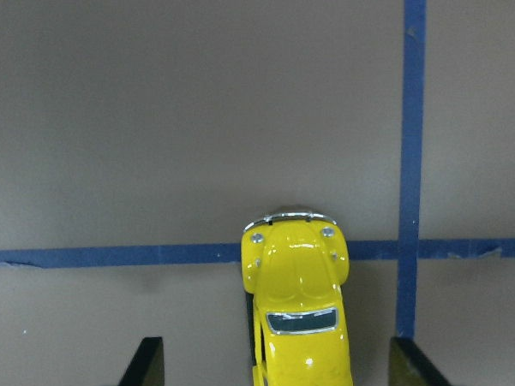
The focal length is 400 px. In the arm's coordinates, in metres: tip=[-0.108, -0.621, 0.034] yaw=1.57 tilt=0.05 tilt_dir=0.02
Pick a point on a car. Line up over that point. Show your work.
Car: at (302, 334)
Where the gripper would land: (273, 348)
Error right in the picture ≈ 0.011 m
Error up in the picture ≈ 0.007 m
Picture right, in the arm's axes = (cos(yaw), sin(yaw)) = (cos(1.57), sin(1.57)) = (0.001, 1.000)
Picture up, in the arm's axes = (-sin(yaw), cos(yaw)) = (-1.000, 0.001)
Move = error right · picture right + error up · picture up = 0.011 · (0.001, 1.000) + 0.007 · (-1.000, 0.001) = (-0.007, 0.011) m
Target = tip + move = (-0.108, -0.621) + (-0.007, 0.011) = (-0.115, -0.610) m
Length of the move = √((-0.007)² + 0.011²) = 0.013 m
Lined up to begin with (within 0.02 m)? 0.013 < 0.02, so yes
